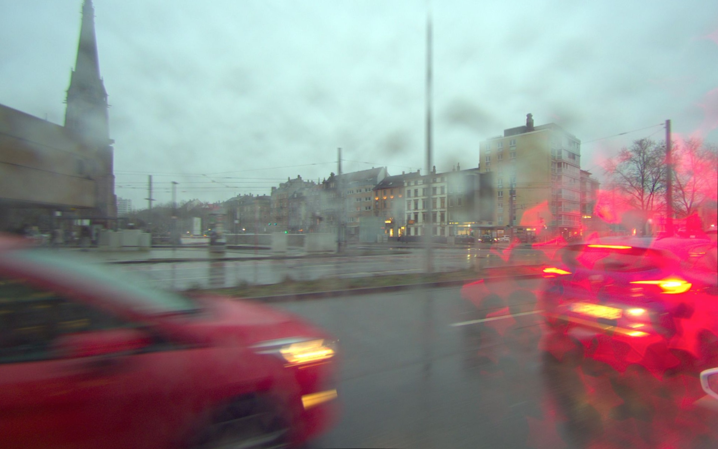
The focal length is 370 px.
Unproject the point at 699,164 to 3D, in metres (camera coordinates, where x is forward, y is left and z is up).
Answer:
(22.13, -20.30, 3.60)

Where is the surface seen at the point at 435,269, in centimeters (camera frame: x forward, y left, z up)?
(1292, -257, -143)

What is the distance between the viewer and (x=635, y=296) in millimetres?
4198

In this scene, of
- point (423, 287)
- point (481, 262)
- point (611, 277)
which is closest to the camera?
point (611, 277)

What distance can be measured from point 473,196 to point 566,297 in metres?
8.24

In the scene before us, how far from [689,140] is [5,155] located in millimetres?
38556

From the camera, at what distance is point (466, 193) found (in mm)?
12795

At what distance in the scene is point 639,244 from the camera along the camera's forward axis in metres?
4.41

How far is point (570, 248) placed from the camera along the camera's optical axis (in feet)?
15.8

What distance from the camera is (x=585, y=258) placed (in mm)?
4649

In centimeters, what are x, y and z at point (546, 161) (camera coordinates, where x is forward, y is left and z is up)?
(7729, -3880, 1332)

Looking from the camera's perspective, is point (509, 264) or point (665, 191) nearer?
point (509, 264)

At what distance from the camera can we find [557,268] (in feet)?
16.1

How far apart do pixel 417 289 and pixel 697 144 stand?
23.9 meters

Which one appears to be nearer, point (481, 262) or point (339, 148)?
point (481, 262)

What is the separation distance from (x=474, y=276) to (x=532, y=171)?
253 ft

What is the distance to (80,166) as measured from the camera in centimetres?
2463

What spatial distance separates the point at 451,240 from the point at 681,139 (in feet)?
103

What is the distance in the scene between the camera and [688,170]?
22544 millimetres

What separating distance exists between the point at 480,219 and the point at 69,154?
25522mm

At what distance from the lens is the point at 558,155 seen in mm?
79537

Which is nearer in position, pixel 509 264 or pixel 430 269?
pixel 430 269

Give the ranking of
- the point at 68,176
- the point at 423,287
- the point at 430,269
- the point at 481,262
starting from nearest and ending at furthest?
the point at 423,287
the point at 430,269
the point at 481,262
the point at 68,176
